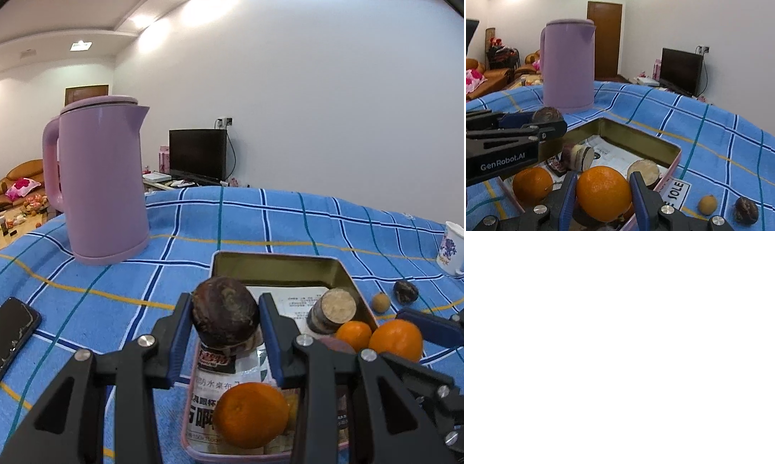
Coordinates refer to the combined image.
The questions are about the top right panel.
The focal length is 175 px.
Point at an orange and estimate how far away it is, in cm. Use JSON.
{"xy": [603, 193], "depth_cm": 10.3}
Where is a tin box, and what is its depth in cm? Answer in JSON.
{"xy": [674, 163], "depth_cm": 19.4}
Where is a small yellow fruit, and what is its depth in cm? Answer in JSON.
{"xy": [707, 205], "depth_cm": 16.8}
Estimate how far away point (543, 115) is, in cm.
18.5
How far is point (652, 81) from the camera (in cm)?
224.1
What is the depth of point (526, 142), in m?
0.109
